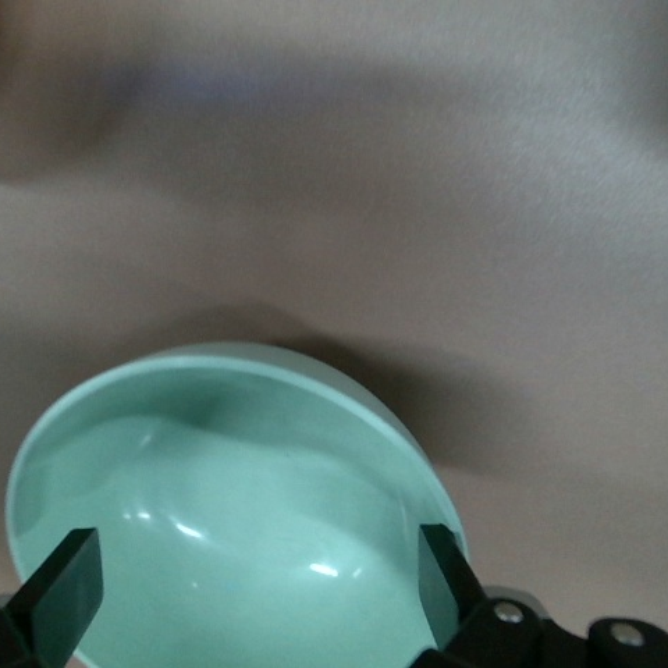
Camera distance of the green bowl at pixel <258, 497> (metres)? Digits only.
0.202
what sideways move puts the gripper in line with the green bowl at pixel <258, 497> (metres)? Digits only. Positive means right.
-0.003
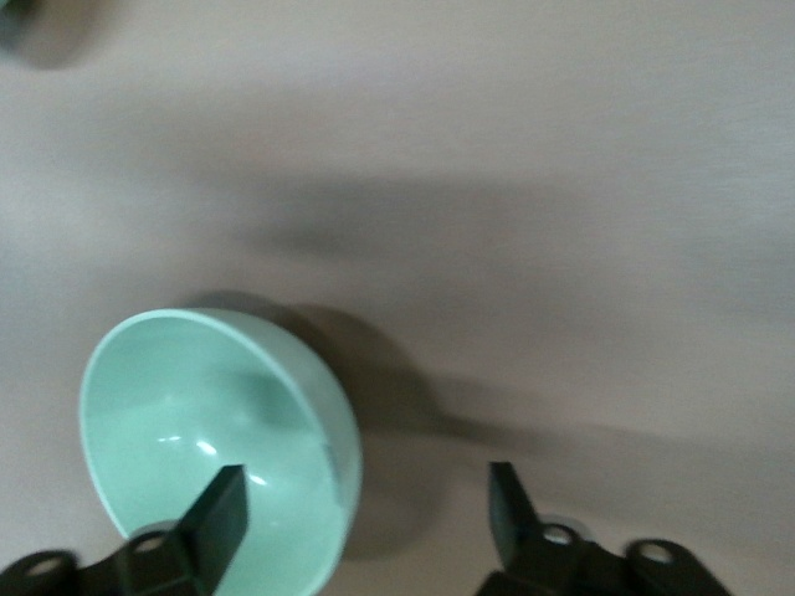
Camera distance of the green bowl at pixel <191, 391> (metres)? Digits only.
0.241
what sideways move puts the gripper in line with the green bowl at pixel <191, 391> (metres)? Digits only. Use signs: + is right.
-0.094
